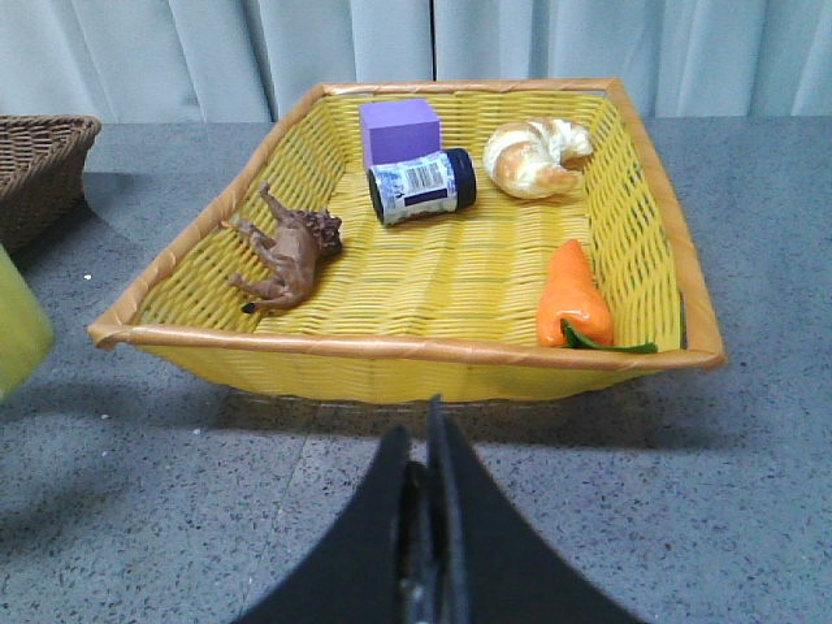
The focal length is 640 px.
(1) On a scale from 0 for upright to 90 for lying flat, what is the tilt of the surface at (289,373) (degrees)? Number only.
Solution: 27
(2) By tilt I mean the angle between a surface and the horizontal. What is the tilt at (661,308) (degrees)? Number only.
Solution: 63
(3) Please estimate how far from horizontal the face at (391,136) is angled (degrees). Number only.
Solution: 90
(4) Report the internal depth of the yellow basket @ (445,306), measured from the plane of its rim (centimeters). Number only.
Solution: 7.0
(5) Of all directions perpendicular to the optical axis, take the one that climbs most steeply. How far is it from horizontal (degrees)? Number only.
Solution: 54
